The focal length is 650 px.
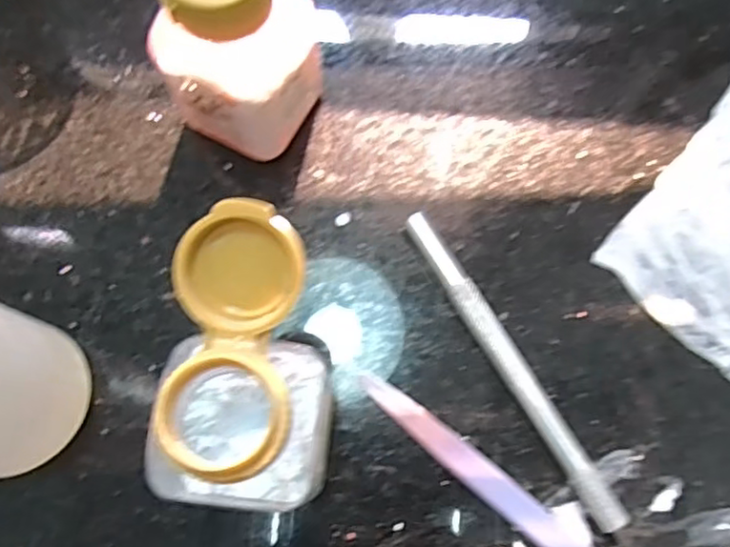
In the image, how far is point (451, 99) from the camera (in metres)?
0.24

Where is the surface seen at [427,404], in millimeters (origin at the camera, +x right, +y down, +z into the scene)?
(21, 42, 209)

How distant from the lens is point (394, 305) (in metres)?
0.22

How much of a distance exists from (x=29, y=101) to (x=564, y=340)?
21.1 centimetres

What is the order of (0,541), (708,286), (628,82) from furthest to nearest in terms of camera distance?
(628,82) → (708,286) → (0,541)

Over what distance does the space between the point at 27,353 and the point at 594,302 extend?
17.2cm

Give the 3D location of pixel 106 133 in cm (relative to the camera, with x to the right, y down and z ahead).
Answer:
(-9.4, -5.1, 23.7)

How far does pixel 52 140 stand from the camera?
9.29 inches

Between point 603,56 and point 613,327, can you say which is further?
point 603,56

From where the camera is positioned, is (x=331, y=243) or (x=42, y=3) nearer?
(x=331, y=243)

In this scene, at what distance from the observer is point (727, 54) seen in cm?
24.6

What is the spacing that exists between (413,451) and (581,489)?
53mm

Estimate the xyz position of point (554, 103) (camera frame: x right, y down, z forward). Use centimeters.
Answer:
(7.2, -6.5, 24.1)

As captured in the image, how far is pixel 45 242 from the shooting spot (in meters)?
0.22

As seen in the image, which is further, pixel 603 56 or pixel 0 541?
pixel 603 56

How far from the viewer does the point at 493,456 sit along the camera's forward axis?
20.4cm

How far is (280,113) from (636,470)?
0.16m

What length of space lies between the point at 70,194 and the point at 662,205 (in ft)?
0.69

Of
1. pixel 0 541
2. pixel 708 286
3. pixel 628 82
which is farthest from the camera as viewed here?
pixel 628 82

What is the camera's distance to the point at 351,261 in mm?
223

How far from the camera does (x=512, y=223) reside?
228 millimetres

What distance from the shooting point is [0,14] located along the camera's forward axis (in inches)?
9.92

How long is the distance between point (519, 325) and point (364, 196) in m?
0.07
